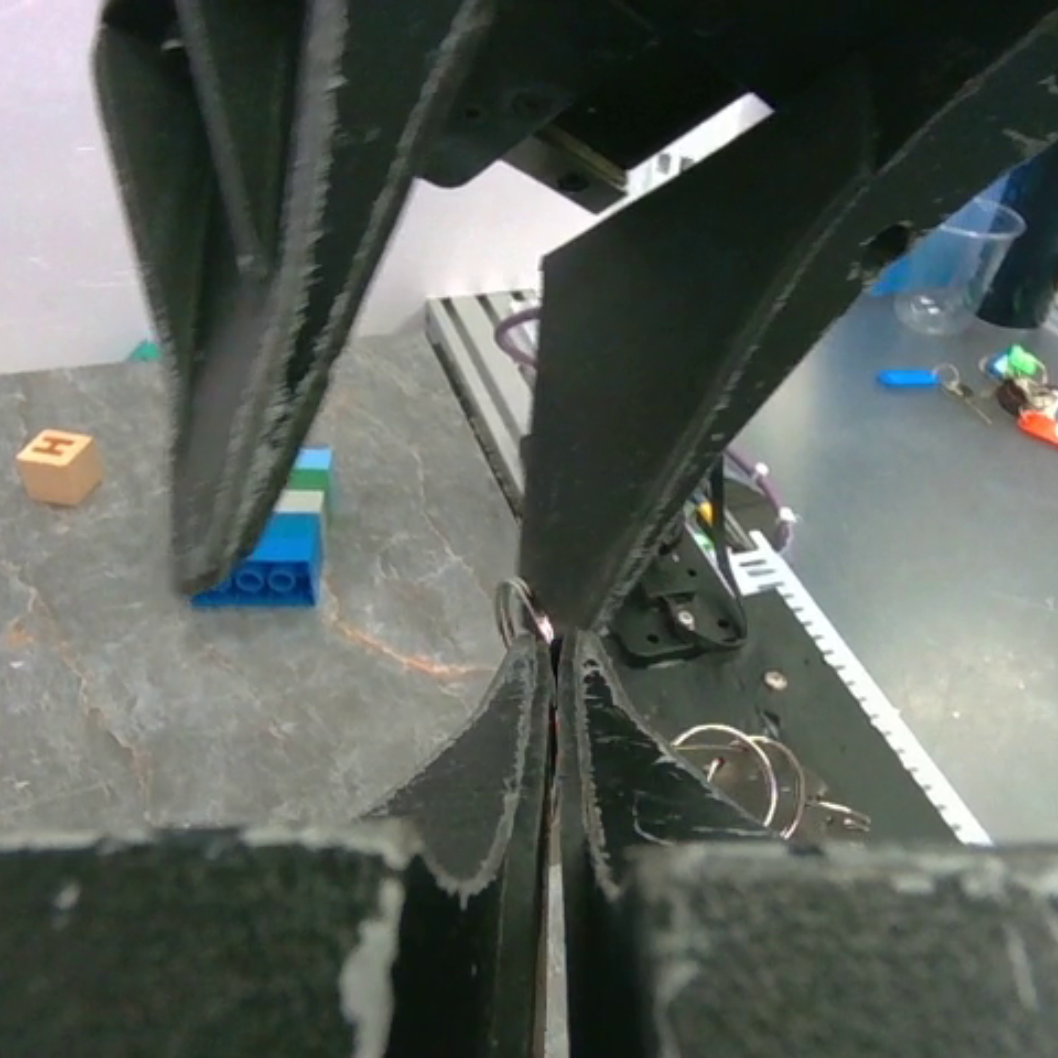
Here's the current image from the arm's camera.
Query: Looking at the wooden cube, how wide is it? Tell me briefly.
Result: Around 0.046 meters, I'd say.
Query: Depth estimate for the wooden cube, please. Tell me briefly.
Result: About 0.525 meters from the camera.
